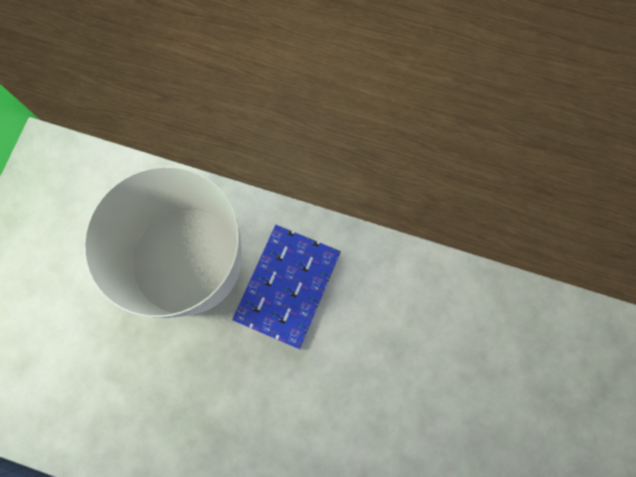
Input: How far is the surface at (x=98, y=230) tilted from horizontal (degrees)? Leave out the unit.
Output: 85
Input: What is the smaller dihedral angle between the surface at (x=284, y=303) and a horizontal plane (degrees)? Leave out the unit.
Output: 0
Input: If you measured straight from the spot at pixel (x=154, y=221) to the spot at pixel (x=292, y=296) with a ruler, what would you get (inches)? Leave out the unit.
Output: 12.1
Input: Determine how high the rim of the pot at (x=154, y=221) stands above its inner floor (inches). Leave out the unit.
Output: 6.9
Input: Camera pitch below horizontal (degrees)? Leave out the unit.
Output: 77
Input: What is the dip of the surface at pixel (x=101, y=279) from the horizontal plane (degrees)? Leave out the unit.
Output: 85
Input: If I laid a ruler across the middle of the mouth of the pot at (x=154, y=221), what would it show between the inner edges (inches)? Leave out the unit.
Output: 9.6
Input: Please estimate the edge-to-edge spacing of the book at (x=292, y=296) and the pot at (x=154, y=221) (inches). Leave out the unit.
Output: 0.9
